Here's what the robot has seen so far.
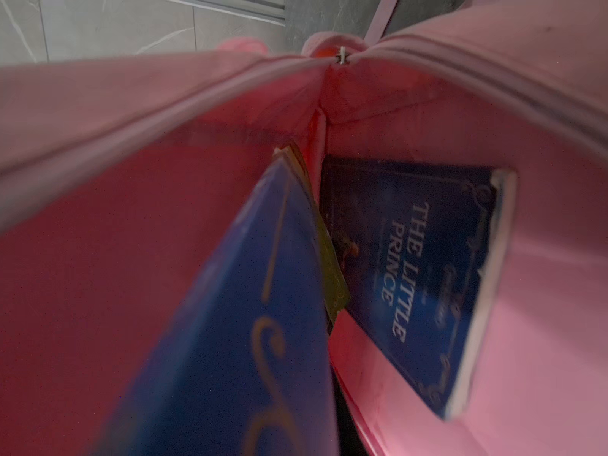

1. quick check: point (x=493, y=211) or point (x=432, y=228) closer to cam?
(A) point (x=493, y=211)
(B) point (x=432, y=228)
(A) point (x=493, y=211)
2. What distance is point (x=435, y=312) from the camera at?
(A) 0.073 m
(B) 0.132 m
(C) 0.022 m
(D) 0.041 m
(B) 0.132 m
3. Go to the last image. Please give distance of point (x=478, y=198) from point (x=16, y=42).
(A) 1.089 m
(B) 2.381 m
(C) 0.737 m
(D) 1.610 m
(C) 0.737 m
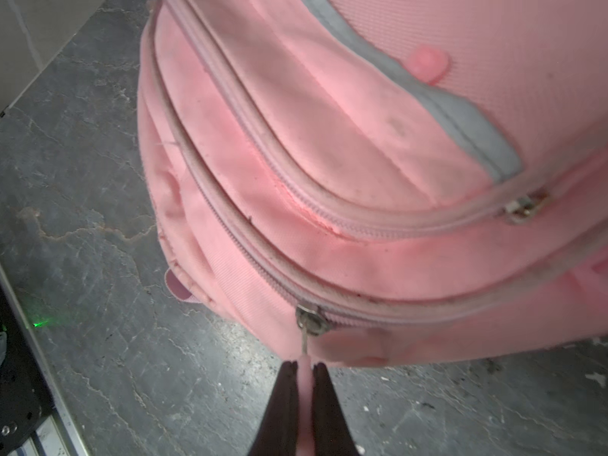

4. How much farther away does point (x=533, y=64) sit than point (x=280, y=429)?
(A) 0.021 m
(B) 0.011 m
(A) 0.021 m
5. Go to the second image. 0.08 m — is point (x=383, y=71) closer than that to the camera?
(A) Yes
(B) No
(B) No
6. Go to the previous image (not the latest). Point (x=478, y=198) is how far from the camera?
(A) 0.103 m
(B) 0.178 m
(A) 0.103 m
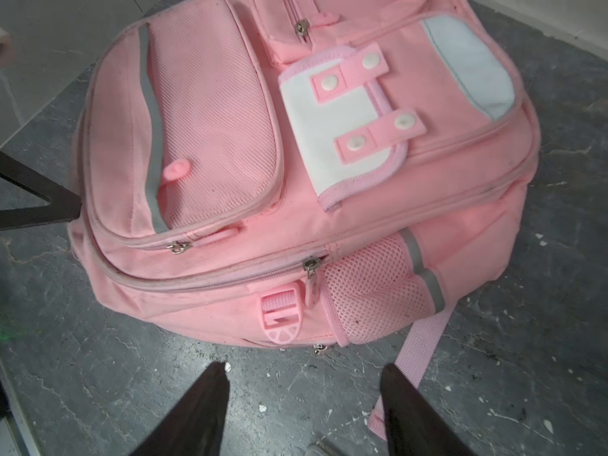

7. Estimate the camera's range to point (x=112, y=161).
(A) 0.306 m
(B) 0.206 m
(B) 0.206 m
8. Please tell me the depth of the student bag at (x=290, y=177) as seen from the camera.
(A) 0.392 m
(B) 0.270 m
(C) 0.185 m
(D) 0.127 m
(C) 0.185 m
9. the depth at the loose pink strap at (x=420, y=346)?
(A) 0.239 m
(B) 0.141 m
(A) 0.239 m
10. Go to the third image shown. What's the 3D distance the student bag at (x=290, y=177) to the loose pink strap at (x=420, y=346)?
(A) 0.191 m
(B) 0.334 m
(A) 0.191 m
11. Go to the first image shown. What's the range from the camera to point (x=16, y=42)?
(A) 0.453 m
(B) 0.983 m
(A) 0.453 m
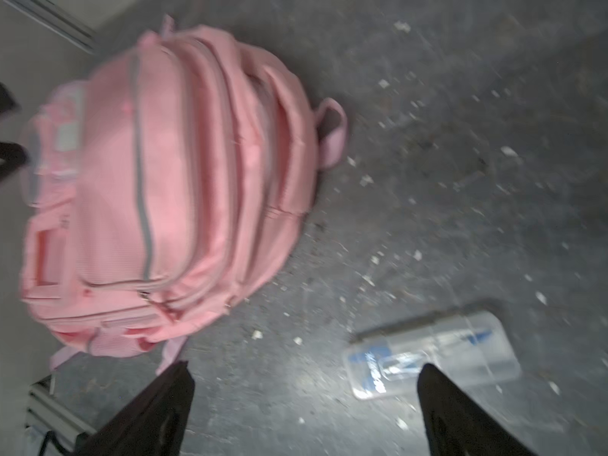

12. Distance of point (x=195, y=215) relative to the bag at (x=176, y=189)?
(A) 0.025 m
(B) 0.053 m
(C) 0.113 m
(A) 0.025 m
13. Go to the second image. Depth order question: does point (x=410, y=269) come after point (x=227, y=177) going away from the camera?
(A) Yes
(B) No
(B) No
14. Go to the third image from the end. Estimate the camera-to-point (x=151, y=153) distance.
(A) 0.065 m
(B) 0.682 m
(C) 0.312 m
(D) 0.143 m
(D) 0.143 m
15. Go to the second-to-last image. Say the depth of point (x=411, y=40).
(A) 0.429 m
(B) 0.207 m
(B) 0.207 m
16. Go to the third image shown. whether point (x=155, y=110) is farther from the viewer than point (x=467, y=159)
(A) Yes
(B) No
(A) Yes
